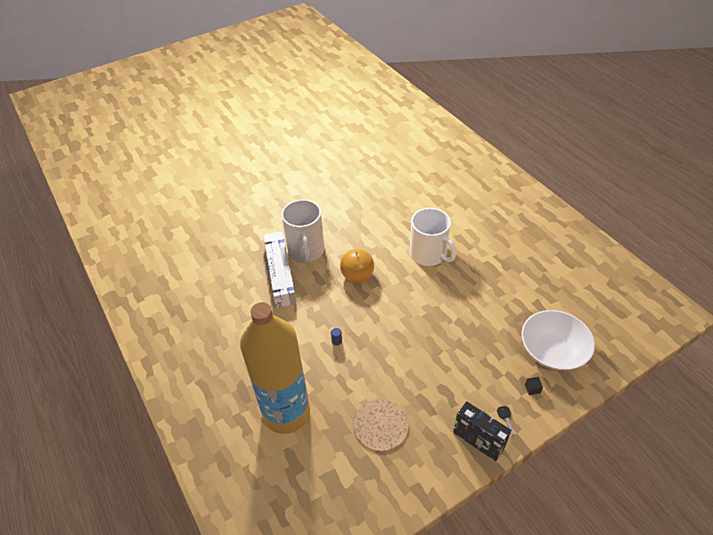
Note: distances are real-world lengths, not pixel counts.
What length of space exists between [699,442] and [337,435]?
149.1 centimetres

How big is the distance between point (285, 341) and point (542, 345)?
0.548 meters

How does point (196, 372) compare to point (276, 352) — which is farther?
point (196, 372)

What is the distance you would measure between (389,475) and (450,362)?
10.07 inches

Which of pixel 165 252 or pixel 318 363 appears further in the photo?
pixel 165 252

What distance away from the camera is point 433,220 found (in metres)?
1.315

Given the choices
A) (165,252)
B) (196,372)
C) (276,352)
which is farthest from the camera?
(165,252)

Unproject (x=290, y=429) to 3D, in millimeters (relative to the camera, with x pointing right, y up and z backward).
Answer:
(-118, -288, -1049)

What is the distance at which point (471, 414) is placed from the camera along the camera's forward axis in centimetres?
99.4

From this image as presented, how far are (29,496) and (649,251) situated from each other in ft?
8.206

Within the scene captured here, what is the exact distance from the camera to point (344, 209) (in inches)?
56.62

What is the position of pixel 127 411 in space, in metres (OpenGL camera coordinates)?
(-0.805, -0.507, -2.077)

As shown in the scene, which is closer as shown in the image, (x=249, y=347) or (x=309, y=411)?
(x=249, y=347)

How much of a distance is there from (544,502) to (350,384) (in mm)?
1056

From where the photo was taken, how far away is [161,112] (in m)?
1.728

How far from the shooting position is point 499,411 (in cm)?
107.3

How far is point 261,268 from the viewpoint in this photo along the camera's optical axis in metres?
1.319

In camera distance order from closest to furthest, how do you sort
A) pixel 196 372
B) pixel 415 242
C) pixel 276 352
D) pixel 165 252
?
pixel 276 352, pixel 196 372, pixel 415 242, pixel 165 252

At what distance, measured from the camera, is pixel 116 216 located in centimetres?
144.4

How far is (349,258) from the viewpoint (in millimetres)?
1244

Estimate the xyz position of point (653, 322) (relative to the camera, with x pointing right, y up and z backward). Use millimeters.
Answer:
(602, -111, -1195)

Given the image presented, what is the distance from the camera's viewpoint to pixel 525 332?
1.151m

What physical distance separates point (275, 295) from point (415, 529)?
52.2 centimetres
